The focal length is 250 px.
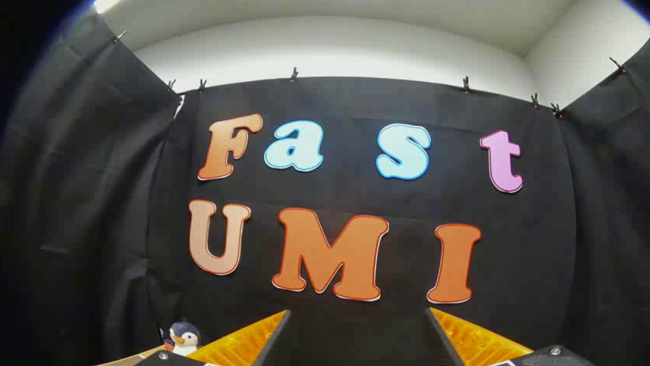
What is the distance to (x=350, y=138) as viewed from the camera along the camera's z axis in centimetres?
97.6

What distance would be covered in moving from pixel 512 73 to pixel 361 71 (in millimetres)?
1204

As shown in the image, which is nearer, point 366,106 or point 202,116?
point 366,106

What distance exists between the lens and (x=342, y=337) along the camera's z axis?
2.255 feet

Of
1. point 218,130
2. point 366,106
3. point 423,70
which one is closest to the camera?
point 366,106

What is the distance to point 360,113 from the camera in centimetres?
102.6

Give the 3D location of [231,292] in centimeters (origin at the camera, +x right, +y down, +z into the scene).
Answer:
(-37.2, 46.0, 84.0)

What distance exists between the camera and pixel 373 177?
0.889m

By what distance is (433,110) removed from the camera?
3.194 ft

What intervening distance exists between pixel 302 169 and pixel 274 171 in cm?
11.6

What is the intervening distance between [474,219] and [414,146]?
383 millimetres

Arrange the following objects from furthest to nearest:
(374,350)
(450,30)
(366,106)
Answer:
(450,30)
(366,106)
(374,350)

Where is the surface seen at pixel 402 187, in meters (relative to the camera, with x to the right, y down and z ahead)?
(0.269, 0.014, 0.853)

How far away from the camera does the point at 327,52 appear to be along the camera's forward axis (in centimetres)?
151.8

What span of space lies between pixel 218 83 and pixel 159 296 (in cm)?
146.5

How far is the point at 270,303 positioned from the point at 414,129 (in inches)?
36.53

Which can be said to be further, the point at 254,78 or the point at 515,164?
the point at 254,78

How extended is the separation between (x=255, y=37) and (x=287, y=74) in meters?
0.786

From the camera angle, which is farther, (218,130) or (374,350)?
(218,130)

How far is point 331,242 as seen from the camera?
82.4 cm

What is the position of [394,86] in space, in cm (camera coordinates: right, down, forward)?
(30.1, -52.4, 106.9)

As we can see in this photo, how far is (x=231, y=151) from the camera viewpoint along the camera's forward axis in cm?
109.8

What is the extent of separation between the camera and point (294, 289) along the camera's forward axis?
785 millimetres
